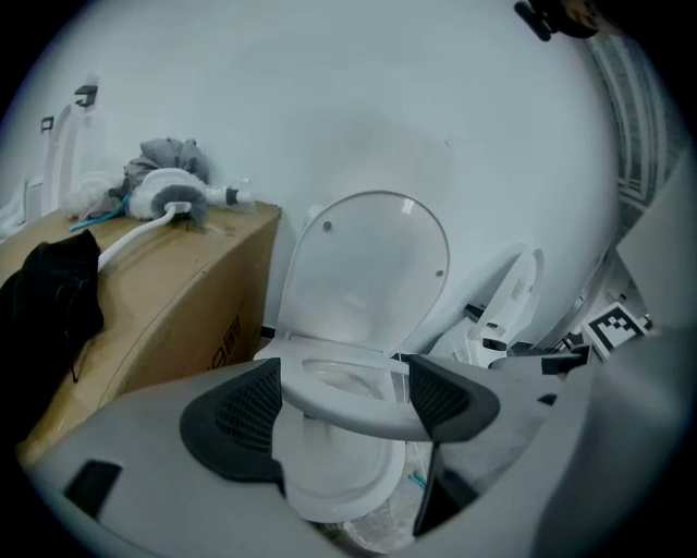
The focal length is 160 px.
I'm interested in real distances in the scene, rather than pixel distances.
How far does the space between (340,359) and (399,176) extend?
0.549m

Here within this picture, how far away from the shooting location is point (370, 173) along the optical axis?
0.428 meters

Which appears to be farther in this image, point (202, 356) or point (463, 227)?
point (463, 227)

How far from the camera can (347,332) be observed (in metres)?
0.417

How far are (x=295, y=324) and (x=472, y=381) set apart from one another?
385mm

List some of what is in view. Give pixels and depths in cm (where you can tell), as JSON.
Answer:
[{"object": "lid", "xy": [365, 271], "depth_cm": 33.3}, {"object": "toilet seat", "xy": [350, 398]}, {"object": "bowl", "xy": [327, 481]}]

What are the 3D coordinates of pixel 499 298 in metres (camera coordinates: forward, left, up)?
(0.566, -0.665, -0.086)

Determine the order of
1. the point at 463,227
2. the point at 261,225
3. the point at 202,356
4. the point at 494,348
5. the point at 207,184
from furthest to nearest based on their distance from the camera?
the point at 494,348 > the point at 463,227 > the point at 207,184 > the point at 261,225 > the point at 202,356

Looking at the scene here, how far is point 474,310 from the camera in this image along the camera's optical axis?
74.7 cm

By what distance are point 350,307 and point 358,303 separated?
0.023 m

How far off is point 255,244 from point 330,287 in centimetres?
19.7

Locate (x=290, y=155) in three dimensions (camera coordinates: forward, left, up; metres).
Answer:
(0.385, 0.159, 0.345)

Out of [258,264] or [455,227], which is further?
[455,227]

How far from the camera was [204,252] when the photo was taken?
0.205 m

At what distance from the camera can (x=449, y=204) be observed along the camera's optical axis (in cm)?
48.1

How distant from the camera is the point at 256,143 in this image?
1.157 feet

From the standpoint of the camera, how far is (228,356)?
0.324 meters

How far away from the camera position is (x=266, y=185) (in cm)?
42.4
